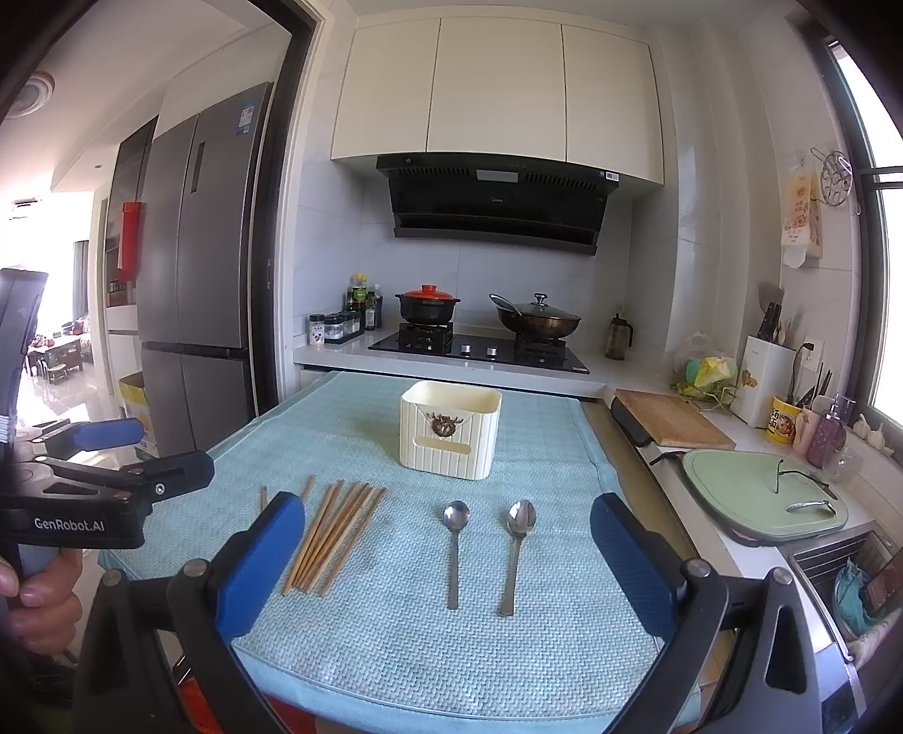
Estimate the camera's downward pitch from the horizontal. ~15°
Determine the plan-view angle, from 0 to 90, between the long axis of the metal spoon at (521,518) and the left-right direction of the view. ~71°
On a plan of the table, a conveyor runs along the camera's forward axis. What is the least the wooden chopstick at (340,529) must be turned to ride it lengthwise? ~9°
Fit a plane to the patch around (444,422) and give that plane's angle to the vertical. ~2°
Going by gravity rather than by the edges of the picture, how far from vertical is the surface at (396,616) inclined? ~90°
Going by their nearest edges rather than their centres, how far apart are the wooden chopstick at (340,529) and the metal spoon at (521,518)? ~21 centimetres
